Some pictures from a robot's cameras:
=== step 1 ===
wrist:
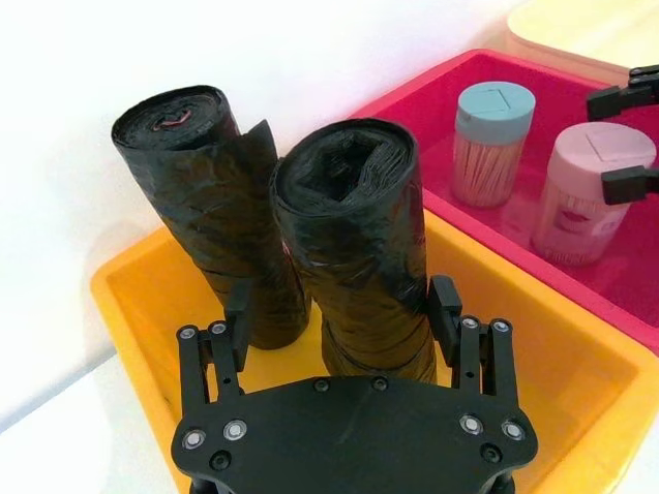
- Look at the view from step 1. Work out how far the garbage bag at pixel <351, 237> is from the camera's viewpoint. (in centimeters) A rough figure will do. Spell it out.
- Twelve centimetres.
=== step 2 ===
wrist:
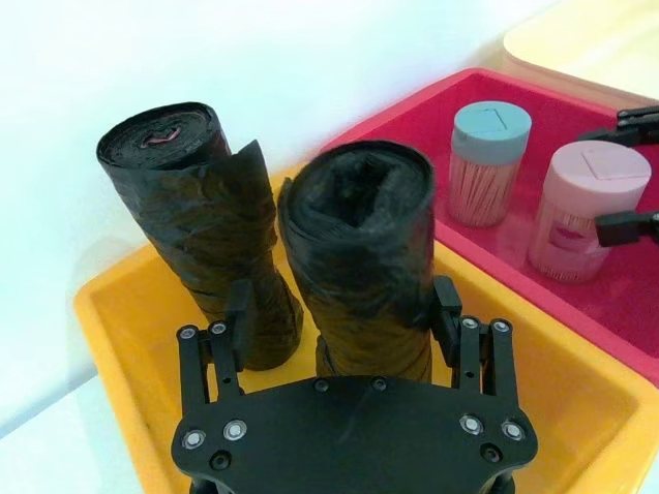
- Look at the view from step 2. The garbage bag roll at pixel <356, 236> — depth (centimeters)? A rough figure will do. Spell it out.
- Eleven centimetres.
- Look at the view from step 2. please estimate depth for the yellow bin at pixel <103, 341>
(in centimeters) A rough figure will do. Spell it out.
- Twenty-one centimetres.
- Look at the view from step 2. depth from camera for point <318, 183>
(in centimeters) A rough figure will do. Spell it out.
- Thirteen centimetres.
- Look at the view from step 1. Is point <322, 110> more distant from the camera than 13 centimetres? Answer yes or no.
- Yes.
